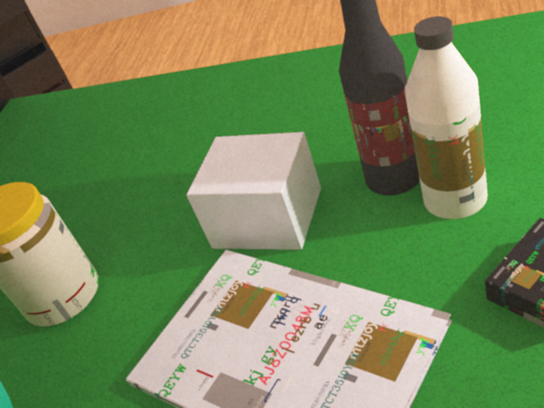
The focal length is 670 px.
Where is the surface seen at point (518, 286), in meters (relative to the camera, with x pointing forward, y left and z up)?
(0.530, -0.196, -0.065)

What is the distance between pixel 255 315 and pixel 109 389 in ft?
0.481

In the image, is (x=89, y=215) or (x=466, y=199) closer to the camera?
(x=466, y=199)

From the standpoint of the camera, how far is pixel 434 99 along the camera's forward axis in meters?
0.552

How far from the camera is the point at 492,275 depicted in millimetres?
545

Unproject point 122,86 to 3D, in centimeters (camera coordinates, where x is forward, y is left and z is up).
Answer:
(102.3, 22.8, 18.0)

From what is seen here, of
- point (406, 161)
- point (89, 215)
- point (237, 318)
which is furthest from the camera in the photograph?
point (89, 215)

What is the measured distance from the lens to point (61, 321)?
0.671m

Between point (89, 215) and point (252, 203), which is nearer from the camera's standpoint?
point (252, 203)

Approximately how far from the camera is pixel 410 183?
67.8 centimetres

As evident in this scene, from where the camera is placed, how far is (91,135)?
3.083 feet

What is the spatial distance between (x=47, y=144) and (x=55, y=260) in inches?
14.44

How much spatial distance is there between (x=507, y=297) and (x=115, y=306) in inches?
14.79

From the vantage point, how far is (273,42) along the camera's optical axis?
94.03 inches

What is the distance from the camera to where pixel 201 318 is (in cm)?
62.0

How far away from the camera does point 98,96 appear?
1.021m

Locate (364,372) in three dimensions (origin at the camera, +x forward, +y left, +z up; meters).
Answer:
(0.531, -0.073, -0.134)

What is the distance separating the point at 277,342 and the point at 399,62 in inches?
10.63

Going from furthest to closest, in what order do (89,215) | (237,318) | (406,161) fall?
(89,215) > (406,161) > (237,318)

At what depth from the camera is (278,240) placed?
66.1 cm

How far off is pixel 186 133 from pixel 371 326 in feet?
1.378

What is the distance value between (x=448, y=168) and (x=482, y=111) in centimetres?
18.0
